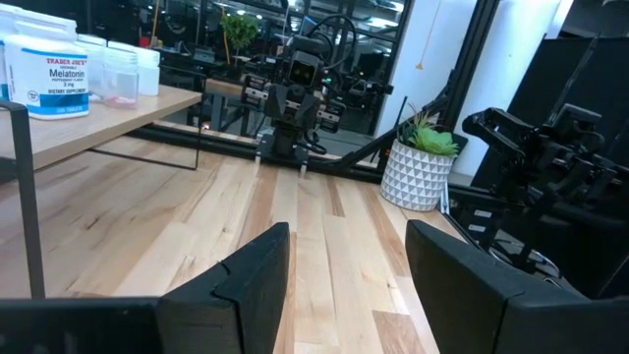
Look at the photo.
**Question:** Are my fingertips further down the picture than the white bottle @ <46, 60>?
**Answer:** yes

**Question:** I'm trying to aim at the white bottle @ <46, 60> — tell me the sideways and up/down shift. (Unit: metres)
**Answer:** left by 0.229 m; up by 0.060 m

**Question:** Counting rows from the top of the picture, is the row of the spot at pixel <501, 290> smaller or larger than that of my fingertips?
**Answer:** larger

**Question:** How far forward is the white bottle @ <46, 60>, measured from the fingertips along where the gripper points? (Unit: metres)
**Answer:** 0.175 m

